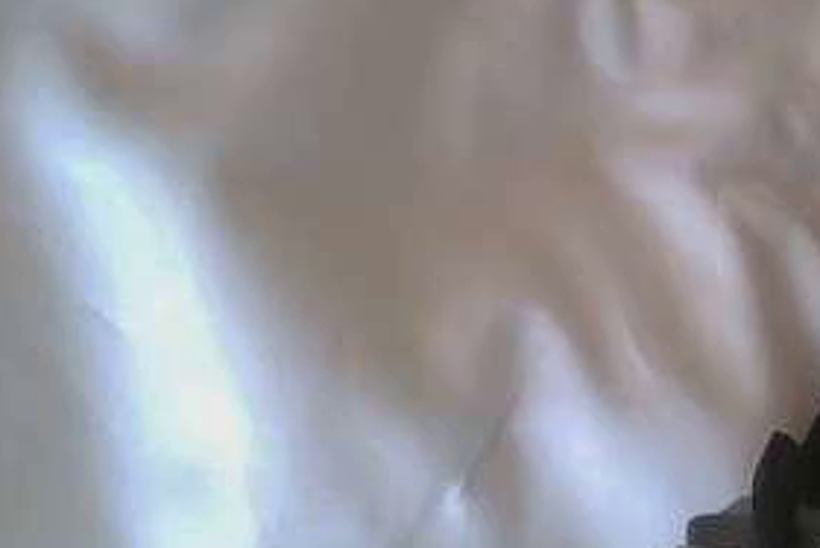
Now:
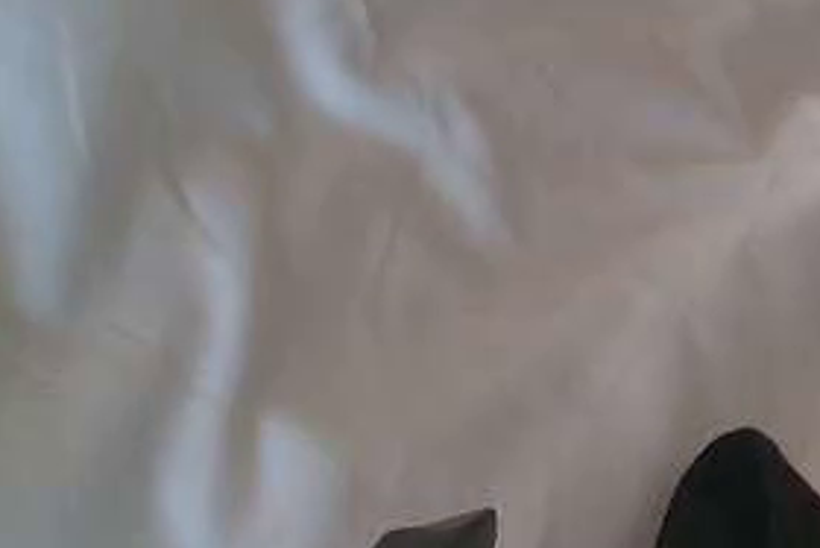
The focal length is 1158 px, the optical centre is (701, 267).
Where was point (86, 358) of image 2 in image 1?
out of view
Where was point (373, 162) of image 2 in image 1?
out of view
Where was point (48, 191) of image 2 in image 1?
out of view
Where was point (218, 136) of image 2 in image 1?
out of view
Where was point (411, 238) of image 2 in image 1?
out of view
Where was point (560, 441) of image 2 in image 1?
out of view
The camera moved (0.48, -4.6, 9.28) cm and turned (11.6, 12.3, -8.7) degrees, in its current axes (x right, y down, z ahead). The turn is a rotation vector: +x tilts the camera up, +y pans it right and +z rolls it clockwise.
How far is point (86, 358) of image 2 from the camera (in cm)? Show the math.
Same point in image 1: out of view, so can't triangulate
Depth by eye: about 19.4 cm
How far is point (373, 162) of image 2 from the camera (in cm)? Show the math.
Same point in image 1: out of view, so can't triangulate
Depth by eye: about 26.4 cm
